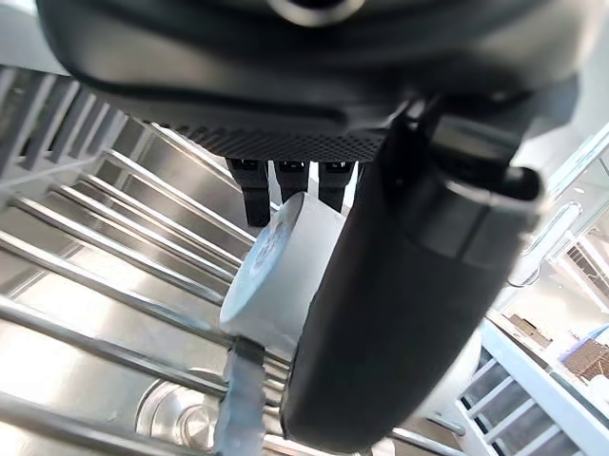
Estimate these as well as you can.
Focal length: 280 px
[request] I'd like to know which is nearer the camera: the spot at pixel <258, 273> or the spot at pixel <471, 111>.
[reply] the spot at pixel <471, 111>
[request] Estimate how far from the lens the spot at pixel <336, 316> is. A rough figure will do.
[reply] around 6 centimeters
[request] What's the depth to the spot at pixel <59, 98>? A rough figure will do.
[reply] around 12 centimeters
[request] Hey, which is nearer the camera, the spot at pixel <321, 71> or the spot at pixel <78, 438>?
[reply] the spot at pixel <321, 71>
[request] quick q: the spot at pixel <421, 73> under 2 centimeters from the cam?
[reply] nope
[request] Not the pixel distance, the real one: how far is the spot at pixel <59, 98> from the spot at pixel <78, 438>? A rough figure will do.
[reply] around 13 centimeters
